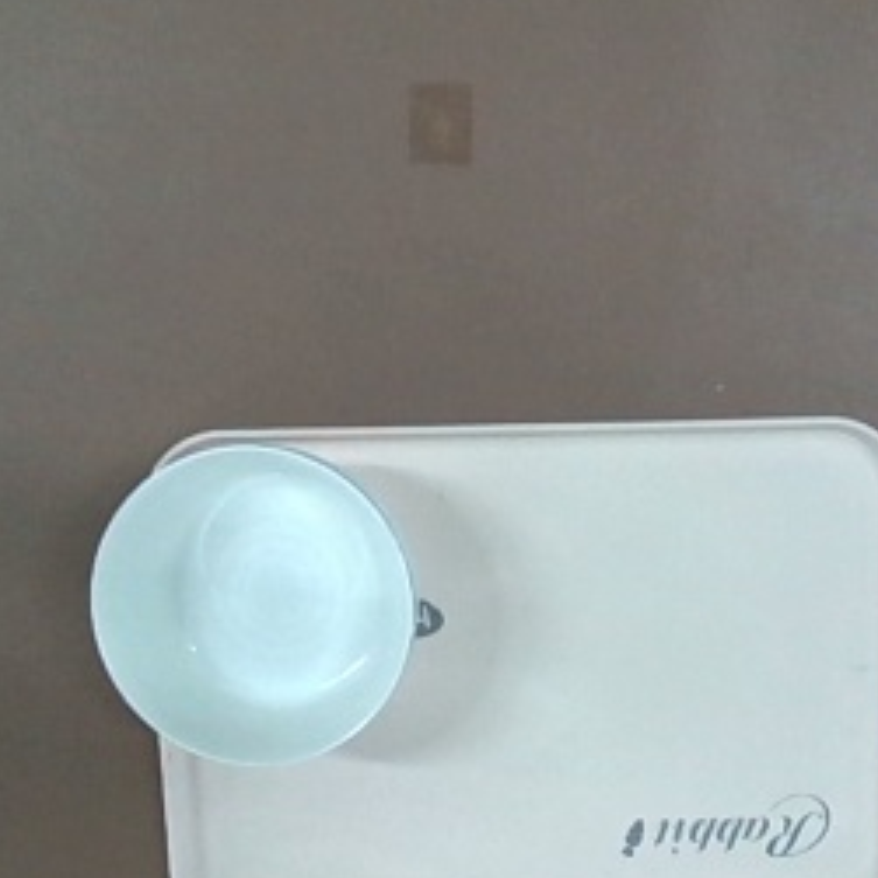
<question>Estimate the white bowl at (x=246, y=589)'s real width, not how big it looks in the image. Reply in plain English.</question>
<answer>I'd put it at 0.12 meters.</answer>
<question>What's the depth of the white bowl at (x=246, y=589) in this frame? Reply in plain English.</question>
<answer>0.54 meters from the camera.</answer>
